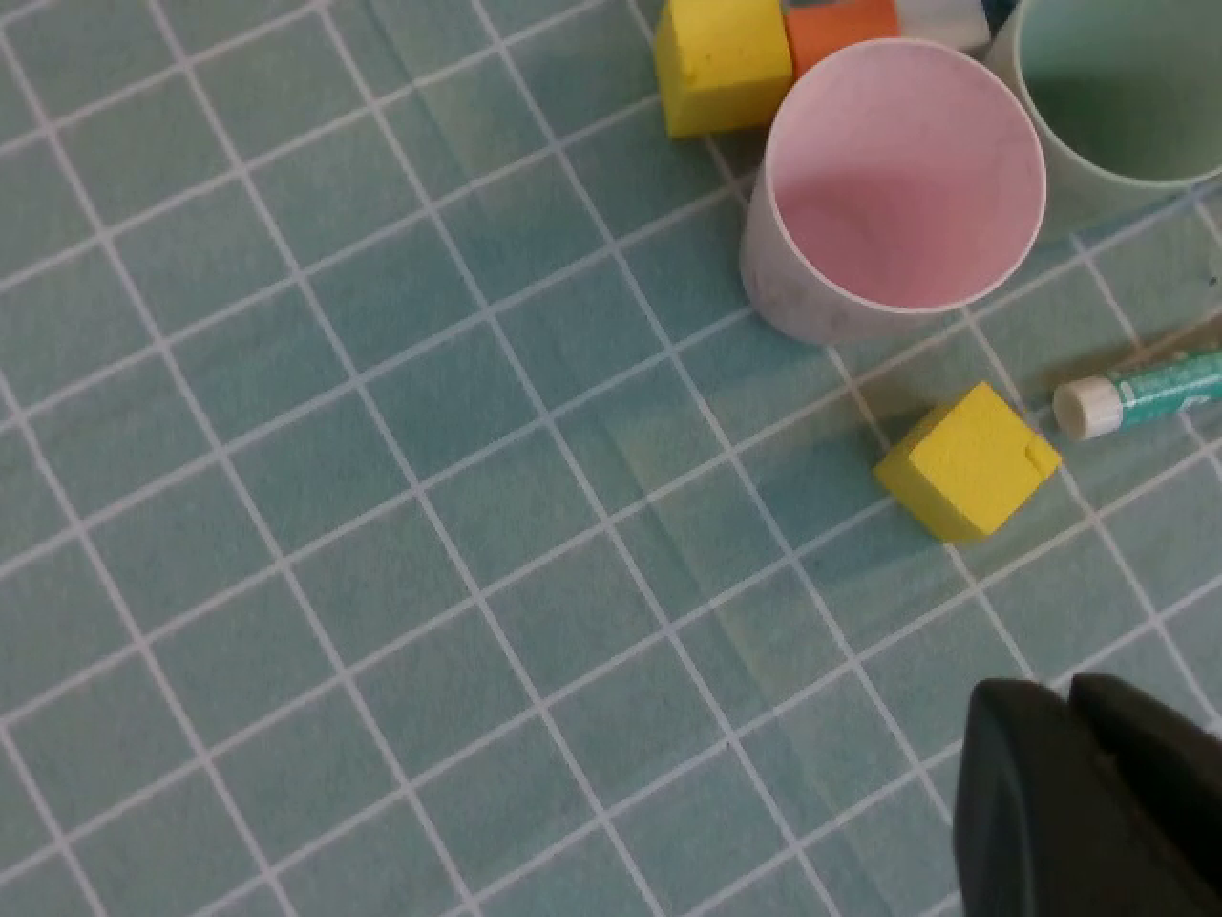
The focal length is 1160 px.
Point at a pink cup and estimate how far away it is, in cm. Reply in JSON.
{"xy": [898, 182], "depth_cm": 37.3}
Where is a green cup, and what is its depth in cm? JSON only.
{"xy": [1127, 98], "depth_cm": 38.6}
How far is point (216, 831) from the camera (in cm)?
35.8
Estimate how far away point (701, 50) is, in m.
0.370
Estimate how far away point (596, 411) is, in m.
0.387
